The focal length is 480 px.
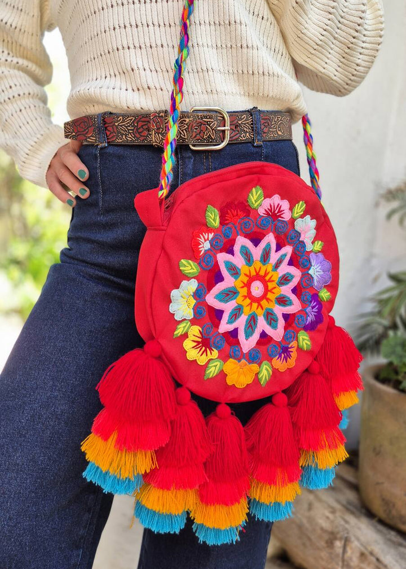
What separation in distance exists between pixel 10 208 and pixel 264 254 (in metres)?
4.81

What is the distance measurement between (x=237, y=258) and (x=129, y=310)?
22cm

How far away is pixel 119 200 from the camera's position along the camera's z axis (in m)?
0.83

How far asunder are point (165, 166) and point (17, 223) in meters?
4.78

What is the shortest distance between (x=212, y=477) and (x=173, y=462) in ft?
0.26

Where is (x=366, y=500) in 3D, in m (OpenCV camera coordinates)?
(0.53, 0.70, 1.54)

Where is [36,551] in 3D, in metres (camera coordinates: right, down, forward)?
(-0.26, 0.42, 0.76)

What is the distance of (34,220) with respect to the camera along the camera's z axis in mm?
4629

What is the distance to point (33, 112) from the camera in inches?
40.4

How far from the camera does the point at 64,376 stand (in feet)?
2.62

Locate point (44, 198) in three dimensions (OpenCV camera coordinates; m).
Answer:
(-1.51, -0.81, 4.54)

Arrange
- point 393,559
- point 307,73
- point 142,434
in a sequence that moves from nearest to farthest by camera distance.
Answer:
point 142,434 < point 307,73 < point 393,559

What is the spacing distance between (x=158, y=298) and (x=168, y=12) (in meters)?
0.49

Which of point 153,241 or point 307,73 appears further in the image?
point 307,73

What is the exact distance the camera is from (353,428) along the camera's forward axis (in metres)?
1.92

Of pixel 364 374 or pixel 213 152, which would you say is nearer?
pixel 213 152

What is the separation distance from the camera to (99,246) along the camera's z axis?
0.85 meters

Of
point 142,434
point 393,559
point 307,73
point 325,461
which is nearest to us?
point 142,434

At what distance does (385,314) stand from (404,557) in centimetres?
70

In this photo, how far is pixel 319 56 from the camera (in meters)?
0.92

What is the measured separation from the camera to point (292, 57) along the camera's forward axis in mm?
949

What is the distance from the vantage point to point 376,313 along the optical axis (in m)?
1.77

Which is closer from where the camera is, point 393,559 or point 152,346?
point 152,346
